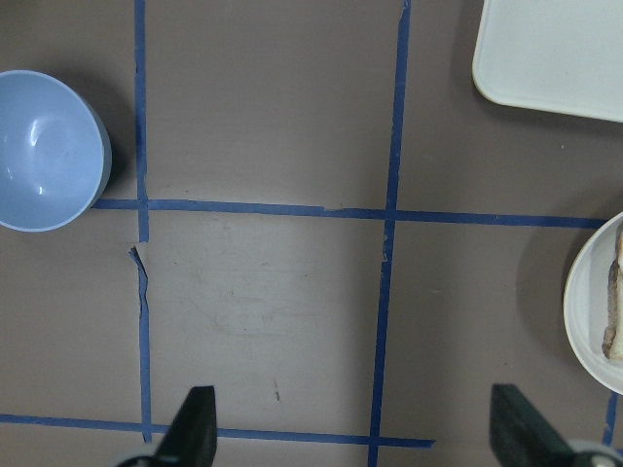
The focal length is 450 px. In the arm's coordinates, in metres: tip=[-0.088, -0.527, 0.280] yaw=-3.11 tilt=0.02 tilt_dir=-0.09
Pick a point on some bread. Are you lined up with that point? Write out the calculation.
Bread: pixel (610, 335)
Where the gripper would land: (335, 261)
Error right in the picture ~ 0.262 m
Error up in the picture ~ -0.074 m
Picture right, in the arm's axes = (cos(yaw), sin(yaw)) = (cos(-3.11), sin(-3.11)) = (-1.000, -0.032)
Picture up, in the arm's axes = (-sin(yaw), cos(yaw)) = (0.032, -1.000)
Move = error right * picture right + error up * picture up = 0.262 * (-1.000, -0.032) + (-0.074) * (0.032, -1.000) = (-0.264, 0.066) m
Goal = tip + move = (-0.088, -0.527) + (-0.264, 0.066) = (-0.352, -0.461) m
Length of the move = sqrt((-0.264)**2 + 0.066**2) = 0.272 m
Lined up (within 0.02 m)? 0.272 >= 0.02, so no
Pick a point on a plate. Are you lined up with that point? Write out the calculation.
Plate: pixel (585, 304)
Where the gripper would land: (335, 261)
Error right in the picture ~ 0.239 m
Error up in the picture ~ -0.045 m
Picture right, in the arm's axes = (cos(yaw), sin(yaw)) = (cos(-3.11), sin(-3.11)) = (-1.000, -0.032)
Picture up, in the arm's axes = (-sin(yaw), cos(yaw)) = (0.032, -1.000)
Move = error right * picture right + error up * picture up = 0.239 * (-1.000, -0.032) + (-0.045) * (0.032, -1.000) = (-0.240, 0.037) m
Goal = tip + move = (-0.088, -0.527) + (-0.240, 0.037) = (-0.328, -0.490) m
Length of the move = sqrt((-0.240)**2 + 0.037**2) = 0.243 m
Lined up (within 0.02 m)? 0.243 >= 0.02, so no
